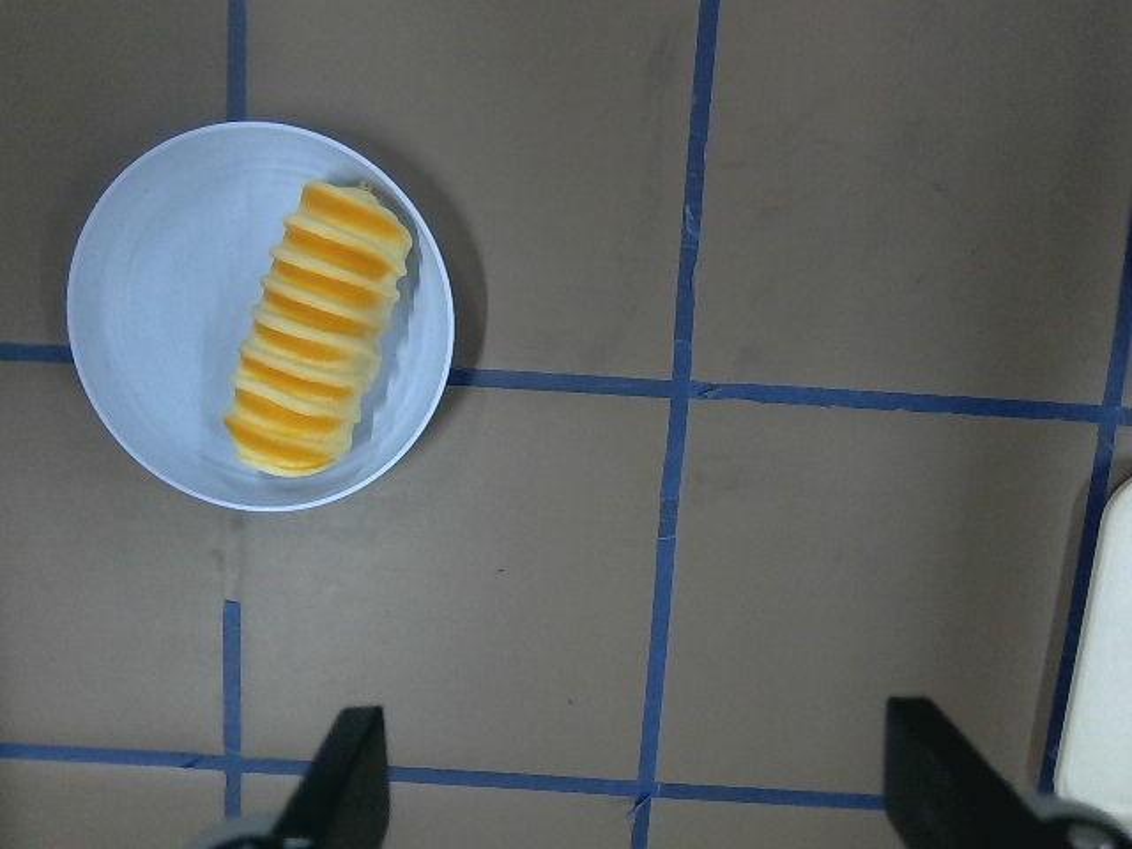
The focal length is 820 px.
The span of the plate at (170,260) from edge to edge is 0.200 m.
